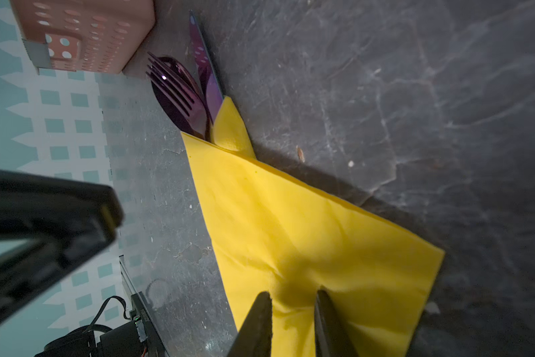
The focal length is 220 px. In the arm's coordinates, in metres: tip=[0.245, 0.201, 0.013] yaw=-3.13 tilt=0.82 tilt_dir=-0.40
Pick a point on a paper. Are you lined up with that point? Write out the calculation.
Paper: at (294, 241)
Where the gripper would land if lowered straight down: (300, 301)
Offset right in the picture ≈ -0.003 m
Offset up in the picture ≈ 0.025 m
Picture right, in the arm's axes = (cos(yaw), sin(yaw)) = (cos(-3.13), sin(-3.13)) = (-1.000, -0.012)
Picture up, in the arm's axes = (-sin(yaw), cos(yaw)) = (0.012, -1.000)
Move = offset right × picture right + offset up × picture up = -0.003 × (-1.000, -0.012) + 0.025 × (0.012, -1.000) = (0.003, -0.025) m
Goal = tip + move = (0.245, 0.201) + (0.003, -0.025) = (0.248, 0.176) m
Distance to move = √(0.003² + (-0.025)²) = 0.025 m
Lined up (within 0.02 m)? 0.025 ≥ 0.02, so no
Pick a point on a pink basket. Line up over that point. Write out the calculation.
Pink basket: at (85, 28)
Where the gripper would land if lowered straight down: (300, 301)
Offset right in the picture ≈ -0.212 m
Offset up in the picture ≈ 0.151 m
Picture right, in the arm's axes = (cos(yaw), sin(yaw)) = (cos(-3.13), sin(-3.13)) = (-1.000, -0.012)
Picture up, in the arm's axes = (-sin(yaw), cos(yaw)) = (0.012, -1.000)
Move = offset right × picture right + offset up × picture up = -0.212 × (-1.000, -0.012) + 0.151 × (0.012, -1.000) = (0.214, -0.148) m
Goal = tip + move = (0.245, 0.201) + (0.214, -0.148) = (0.459, 0.053) m
Distance to move = √(0.214² + (-0.148)²) = 0.260 m
Lined up already (within 0.02 m)? 0.260 ≥ 0.02, so no
